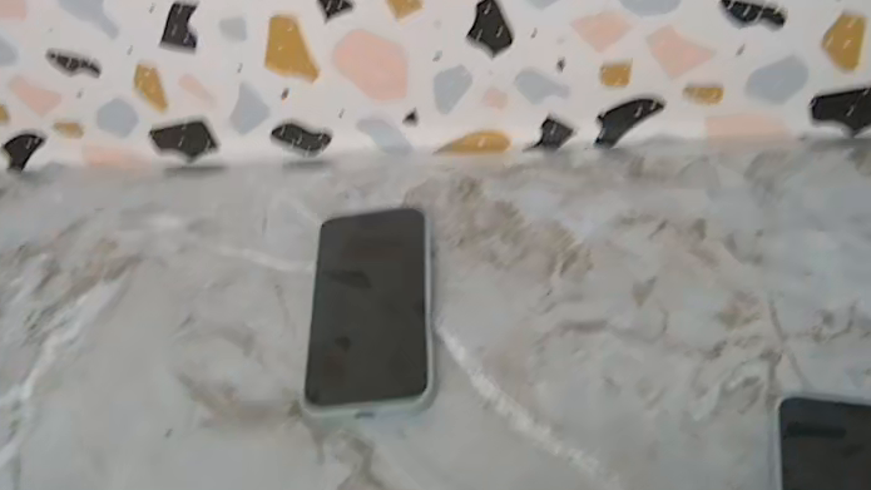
<question>Does the phone at (372, 342) measure less than 4.9 inches from side to side?
(A) No
(B) Yes</question>
<answer>B</answer>
<question>Find the depth of the phone at (372, 342).
(A) 34.9 inches
(B) 18.9 inches</question>
<answer>B</answer>
